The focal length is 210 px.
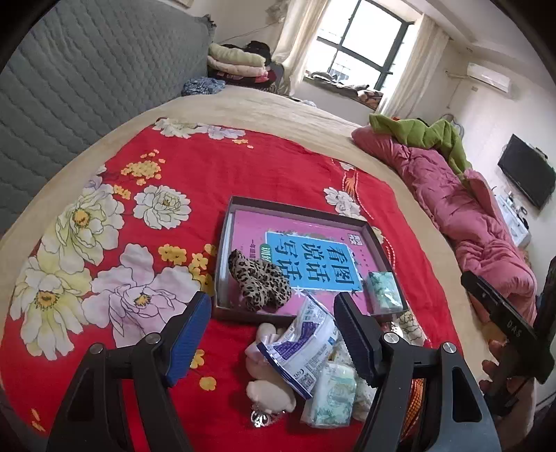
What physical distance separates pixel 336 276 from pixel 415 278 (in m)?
0.231

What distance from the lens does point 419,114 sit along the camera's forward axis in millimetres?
2260

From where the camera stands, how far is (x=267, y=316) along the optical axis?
0.240 metres

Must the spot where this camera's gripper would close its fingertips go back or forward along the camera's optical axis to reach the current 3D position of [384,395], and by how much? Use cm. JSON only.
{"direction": "back", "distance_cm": 8.5}

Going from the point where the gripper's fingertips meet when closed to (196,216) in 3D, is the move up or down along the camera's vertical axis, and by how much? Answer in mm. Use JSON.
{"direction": "up", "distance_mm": 73}

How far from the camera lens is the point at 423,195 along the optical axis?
2.547 ft

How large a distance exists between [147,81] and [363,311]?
1.047 m

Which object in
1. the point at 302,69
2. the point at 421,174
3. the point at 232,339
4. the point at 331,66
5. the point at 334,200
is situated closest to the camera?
the point at 232,339

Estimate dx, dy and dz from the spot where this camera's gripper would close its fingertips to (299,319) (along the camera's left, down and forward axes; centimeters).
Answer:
(-2.8, 5.6, 9.8)

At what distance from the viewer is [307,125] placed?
3.308ft

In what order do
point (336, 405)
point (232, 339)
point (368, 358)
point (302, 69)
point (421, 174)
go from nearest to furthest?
1. point (368, 358)
2. point (336, 405)
3. point (232, 339)
4. point (421, 174)
5. point (302, 69)

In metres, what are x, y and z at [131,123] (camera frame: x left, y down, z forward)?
(0.492, -0.398, 0.539)

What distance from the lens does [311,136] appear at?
34.17 inches

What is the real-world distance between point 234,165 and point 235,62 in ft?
4.913

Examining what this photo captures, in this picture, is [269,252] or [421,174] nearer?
[269,252]

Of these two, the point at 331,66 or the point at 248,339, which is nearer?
the point at 248,339

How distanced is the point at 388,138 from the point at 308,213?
2.821 feet

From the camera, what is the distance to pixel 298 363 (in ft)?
0.596

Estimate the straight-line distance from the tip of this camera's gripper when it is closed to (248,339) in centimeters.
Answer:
13.9

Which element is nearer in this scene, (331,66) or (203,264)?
(203,264)

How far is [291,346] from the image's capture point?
19.4cm

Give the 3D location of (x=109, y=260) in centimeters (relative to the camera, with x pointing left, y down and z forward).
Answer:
(23.6, 3.2, 24.0)

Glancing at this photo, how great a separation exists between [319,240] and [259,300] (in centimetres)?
22.0

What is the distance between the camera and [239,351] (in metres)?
0.223

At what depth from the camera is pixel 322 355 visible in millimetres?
189

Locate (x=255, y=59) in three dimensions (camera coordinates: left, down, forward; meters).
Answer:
(0.156, -1.469, 1.300)

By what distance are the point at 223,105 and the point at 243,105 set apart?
135 millimetres
